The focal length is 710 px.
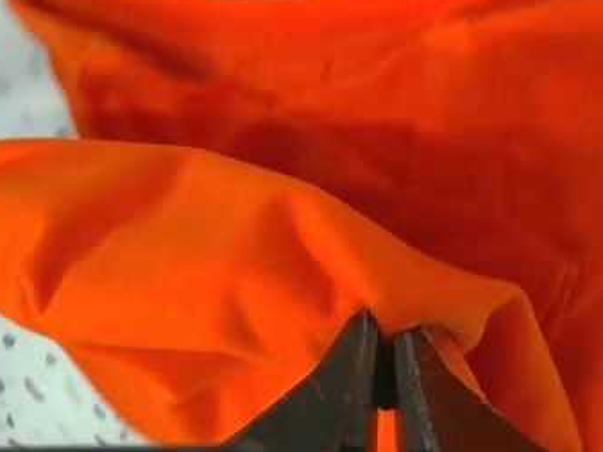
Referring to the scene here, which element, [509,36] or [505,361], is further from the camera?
[509,36]

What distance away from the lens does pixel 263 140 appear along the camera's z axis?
0.866 ft

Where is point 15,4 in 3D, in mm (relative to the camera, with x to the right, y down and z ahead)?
(-114, -89, 300)

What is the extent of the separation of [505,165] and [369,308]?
87mm

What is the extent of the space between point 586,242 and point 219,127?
14.2cm

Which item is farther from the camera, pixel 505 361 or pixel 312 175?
pixel 312 175

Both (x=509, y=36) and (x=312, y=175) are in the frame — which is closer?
(x=509, y=36)

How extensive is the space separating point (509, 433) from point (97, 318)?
0.143 m

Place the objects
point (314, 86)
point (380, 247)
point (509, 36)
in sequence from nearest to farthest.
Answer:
point (380, 247) → point (509, 36) → point (314, 86)

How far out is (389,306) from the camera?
0.146 m

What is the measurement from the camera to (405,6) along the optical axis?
21.5 centimetres

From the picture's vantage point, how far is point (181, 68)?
27.5cm

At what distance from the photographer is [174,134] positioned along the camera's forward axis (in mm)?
284

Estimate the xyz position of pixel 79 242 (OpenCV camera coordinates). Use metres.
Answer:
(-0.062, 0.005, 0.209)

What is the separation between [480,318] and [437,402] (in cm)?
6.8

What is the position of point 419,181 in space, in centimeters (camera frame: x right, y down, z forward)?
(3.9, -1.5, 23.1)

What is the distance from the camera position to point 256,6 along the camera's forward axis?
0.247 meters

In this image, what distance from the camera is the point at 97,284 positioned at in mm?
200

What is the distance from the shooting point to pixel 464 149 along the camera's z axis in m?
0.217

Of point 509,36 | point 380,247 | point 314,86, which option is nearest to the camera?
point 380,247

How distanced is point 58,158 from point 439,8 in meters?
0.122

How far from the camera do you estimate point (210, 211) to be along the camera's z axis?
0.194 metres

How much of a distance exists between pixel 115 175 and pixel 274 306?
6.7 centimetres
